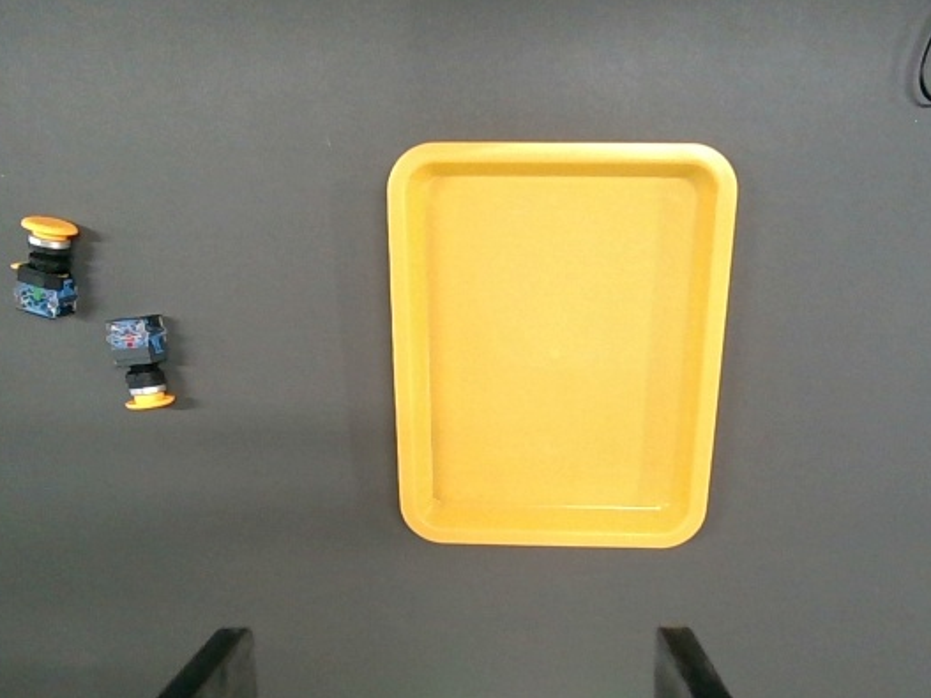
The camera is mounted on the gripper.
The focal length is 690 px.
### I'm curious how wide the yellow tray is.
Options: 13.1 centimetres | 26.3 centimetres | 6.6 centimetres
26.3 centimetres

